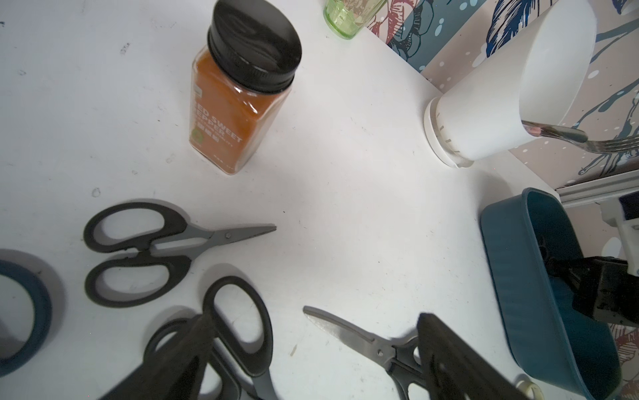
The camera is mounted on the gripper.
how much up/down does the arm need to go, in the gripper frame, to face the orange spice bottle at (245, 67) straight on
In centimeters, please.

A correction of 9.1 centimetres up.

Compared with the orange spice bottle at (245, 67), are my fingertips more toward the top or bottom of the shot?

The fingertips are nearer the bottom of the shot than the orange spice bottle at (245, 67).

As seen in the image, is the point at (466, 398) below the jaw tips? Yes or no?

Yes.

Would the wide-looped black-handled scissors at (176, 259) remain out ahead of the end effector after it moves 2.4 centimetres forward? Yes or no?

yes

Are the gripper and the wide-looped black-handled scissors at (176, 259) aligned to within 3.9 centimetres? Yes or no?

no

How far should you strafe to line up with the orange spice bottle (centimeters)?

Best guess: 3.2 centimetres to the left.

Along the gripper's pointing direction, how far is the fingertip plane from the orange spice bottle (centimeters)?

Looks like 5.1 centimetres.

